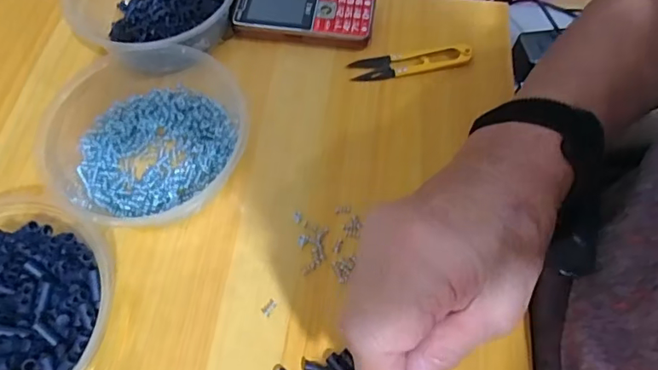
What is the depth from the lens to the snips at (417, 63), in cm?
44.3
